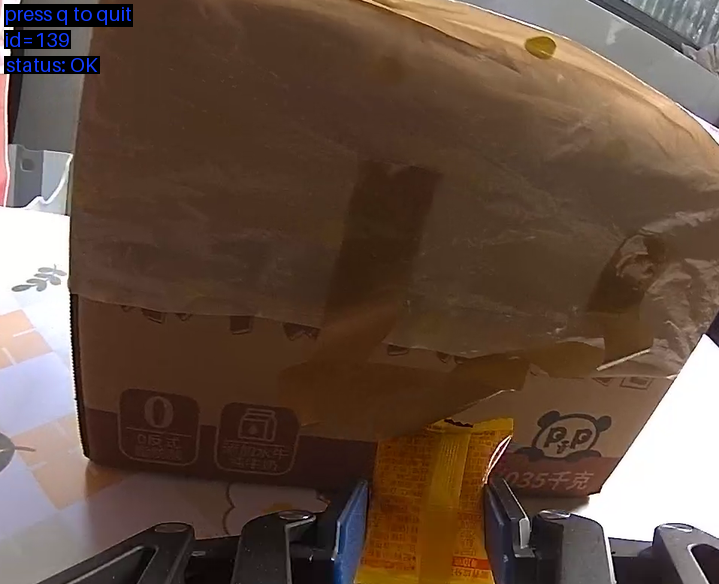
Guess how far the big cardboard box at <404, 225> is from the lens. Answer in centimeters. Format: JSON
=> {"value_cm": 19.7}
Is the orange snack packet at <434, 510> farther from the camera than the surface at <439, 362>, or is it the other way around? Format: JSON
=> {"value": "surface at <439, 362>"}
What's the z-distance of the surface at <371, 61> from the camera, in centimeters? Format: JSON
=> {"value_cm": 16.5}
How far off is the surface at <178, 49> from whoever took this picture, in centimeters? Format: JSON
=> {"value_cm": 15.8}
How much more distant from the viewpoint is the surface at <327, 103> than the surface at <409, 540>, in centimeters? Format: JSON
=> {"value_cm": 3.4}
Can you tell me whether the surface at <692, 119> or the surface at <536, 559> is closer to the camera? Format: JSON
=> {"value": "surface at <536, 559>"}
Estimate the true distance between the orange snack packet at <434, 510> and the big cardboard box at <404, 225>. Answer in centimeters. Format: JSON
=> {"value_cm": 9.9}
